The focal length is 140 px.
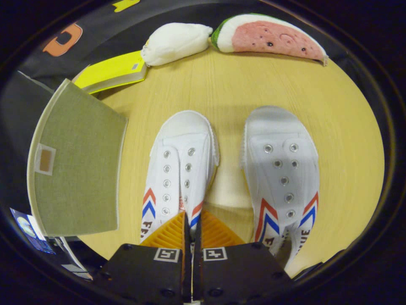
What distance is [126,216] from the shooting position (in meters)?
0.19

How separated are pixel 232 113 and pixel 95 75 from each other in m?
0.41

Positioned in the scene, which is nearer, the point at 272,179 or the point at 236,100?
the point at 272,179

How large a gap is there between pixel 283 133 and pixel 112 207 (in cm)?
29.2

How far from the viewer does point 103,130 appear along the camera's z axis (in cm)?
18.9

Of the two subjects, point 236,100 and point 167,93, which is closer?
point 236,100

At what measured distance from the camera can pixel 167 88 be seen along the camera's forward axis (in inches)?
9.92

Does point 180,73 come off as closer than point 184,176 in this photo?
No

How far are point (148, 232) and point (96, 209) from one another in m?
0.12

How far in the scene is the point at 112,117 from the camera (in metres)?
0.21

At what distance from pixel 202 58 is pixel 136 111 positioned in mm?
218

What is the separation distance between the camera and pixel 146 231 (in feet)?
0.38

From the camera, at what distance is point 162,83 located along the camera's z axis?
0.26 m

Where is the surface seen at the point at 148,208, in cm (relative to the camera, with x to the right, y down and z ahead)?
(-6.0, 7.3, 13.4)

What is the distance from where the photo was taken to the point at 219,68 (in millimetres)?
235

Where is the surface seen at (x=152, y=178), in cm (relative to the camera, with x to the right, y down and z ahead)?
(-5.9, 3.5, 15.1)

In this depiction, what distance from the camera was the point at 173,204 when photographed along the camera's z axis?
13.0 centimetres
